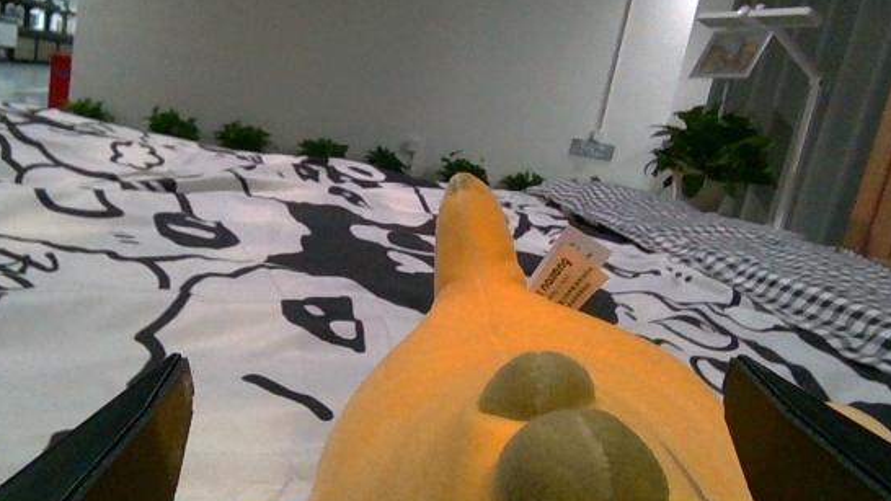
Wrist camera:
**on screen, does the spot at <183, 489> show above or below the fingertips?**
below

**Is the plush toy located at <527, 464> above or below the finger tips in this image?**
below

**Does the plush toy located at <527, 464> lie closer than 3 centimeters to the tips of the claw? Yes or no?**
yes

